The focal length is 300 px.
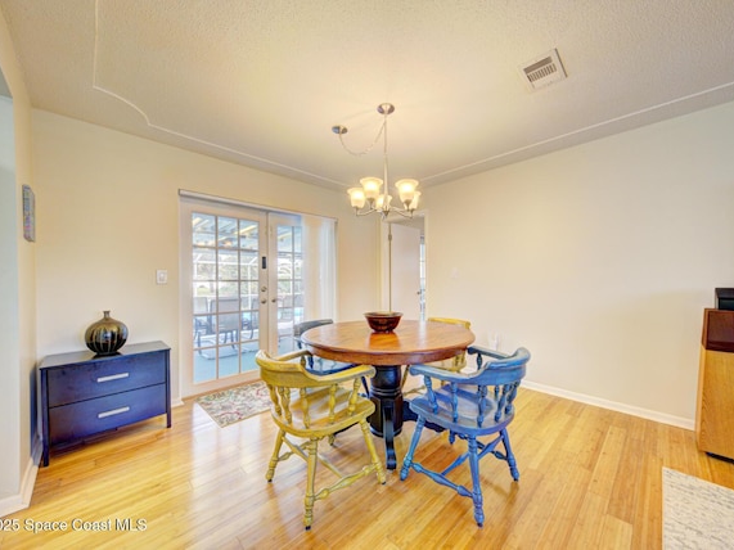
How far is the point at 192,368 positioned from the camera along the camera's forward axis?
3.08 meters

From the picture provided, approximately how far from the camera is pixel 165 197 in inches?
113

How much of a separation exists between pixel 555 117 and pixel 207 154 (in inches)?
124

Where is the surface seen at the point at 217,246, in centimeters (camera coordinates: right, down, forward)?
(-155, -30, 325)

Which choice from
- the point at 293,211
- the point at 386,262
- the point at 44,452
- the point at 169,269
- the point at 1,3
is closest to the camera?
the point at 1,3

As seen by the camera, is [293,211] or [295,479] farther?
[293,211]

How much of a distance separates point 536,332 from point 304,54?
308 centimetres

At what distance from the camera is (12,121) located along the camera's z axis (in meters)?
1.68

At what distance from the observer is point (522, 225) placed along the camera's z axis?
10.2 feet

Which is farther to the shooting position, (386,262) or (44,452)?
(386,262)

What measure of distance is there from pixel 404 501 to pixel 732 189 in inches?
120

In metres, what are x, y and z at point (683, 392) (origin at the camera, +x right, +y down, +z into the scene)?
(2.46, 0.91, 2.19)

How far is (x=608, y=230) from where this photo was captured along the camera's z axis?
8.36ft

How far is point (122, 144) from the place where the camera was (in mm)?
2668

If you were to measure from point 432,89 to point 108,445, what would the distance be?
3.32m

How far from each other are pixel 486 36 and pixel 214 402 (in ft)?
11.4

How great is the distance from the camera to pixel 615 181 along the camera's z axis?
2.51 metres

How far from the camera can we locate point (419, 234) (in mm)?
5254

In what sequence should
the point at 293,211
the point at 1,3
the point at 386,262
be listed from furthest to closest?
the point at 386,262 → the point at 293,211 → the point at 1,3

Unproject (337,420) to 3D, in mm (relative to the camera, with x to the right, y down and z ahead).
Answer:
(-144, 754, 1565)

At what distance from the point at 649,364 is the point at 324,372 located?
2639 millimetres

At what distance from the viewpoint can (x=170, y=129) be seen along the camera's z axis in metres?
2.60

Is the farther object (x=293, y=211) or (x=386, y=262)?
(x=386, y=262)
